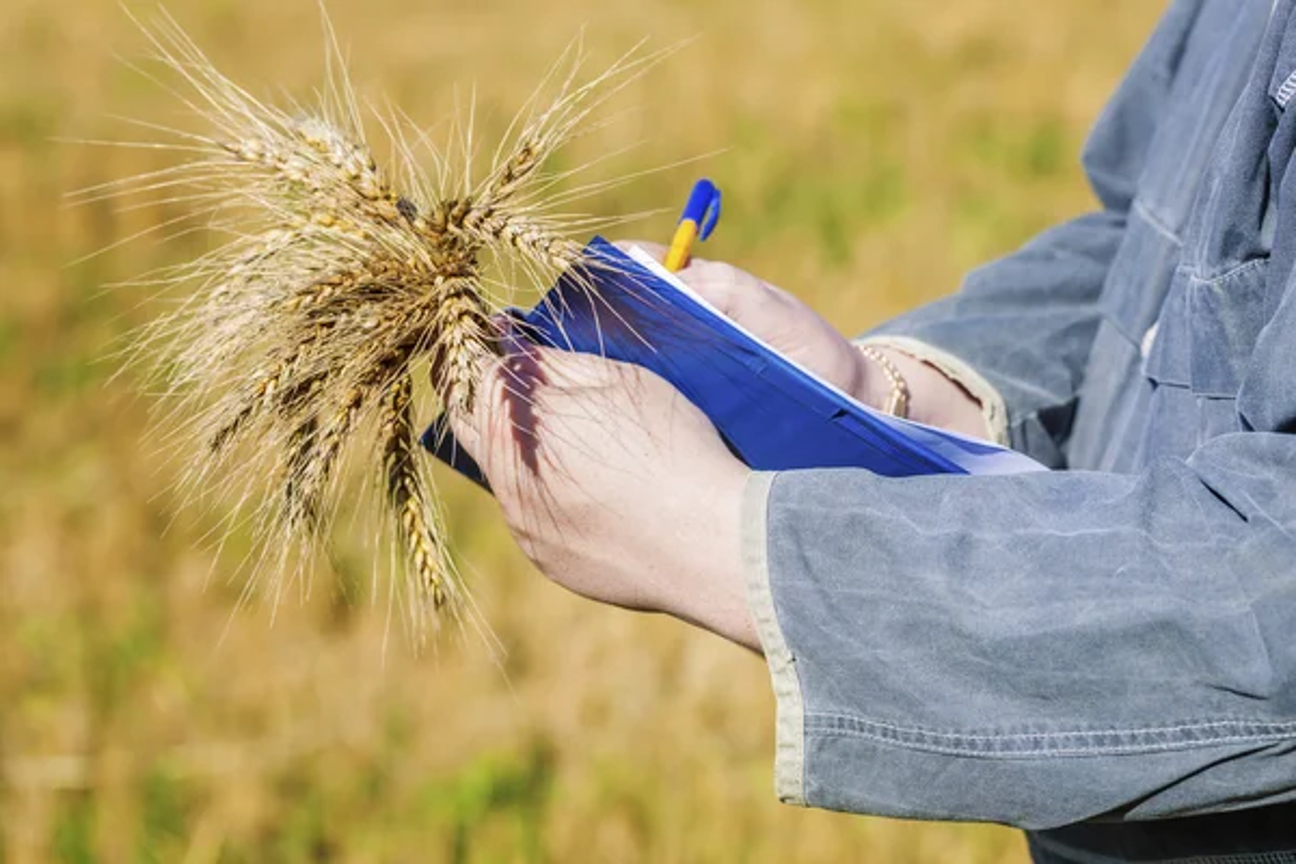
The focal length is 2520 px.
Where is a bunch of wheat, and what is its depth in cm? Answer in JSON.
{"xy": [344, 294], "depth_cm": 104.7}
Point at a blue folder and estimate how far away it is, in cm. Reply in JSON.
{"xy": [731, 381], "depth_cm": 106.2}
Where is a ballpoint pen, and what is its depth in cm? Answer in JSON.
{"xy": [694, 223], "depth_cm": 113.8}
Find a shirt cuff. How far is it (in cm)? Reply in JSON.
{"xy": [774, 649], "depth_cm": 95.3}
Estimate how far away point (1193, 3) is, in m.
1.170
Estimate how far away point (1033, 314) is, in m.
1.247
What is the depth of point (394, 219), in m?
1.046
